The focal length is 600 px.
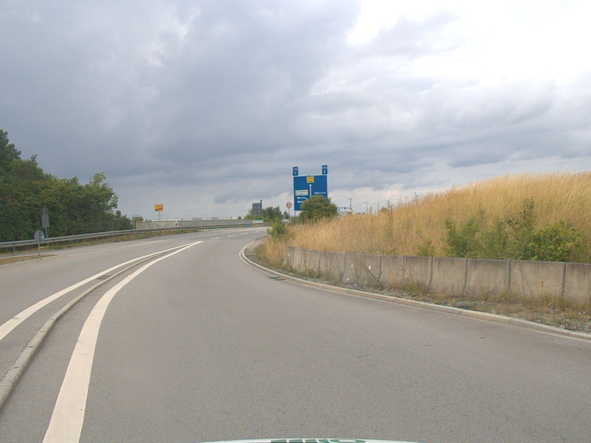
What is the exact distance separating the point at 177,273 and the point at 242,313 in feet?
36.7

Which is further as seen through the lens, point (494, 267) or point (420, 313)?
point (494, 267)

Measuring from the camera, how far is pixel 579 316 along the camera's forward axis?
9108mm

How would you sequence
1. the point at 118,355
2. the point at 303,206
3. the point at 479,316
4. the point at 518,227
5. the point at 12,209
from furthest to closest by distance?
1. the point at 303,206
2. the point at 12,209
3. the point at 518,227
4. the point at 479,316
5. the point at 118,355

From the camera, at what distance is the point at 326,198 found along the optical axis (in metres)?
61.6

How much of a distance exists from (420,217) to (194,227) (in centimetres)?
5484

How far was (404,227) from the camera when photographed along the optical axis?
65.0 ft

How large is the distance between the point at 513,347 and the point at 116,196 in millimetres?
56015

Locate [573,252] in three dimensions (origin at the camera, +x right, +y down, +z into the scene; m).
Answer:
(5.27, 0.56, 11.39)

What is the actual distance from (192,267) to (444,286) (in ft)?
44.8

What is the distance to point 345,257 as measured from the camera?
54.5 feet

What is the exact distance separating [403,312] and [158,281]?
9.73m

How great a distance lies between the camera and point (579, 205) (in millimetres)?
15547

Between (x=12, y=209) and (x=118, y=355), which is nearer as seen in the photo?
(x=118, y=355)

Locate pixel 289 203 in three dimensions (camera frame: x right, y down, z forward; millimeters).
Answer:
(-643, -1816, 62618)

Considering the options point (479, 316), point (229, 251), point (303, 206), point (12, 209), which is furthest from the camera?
point (303, 206)

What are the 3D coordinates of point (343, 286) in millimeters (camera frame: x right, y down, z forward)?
(1198, 1530, 14831)

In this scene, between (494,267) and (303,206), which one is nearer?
(494,267)

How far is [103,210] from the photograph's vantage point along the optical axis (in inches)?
2205

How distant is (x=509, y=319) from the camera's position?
9140 mm

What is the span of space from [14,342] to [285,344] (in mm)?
3677

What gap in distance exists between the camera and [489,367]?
20.2ft

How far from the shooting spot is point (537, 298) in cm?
1027
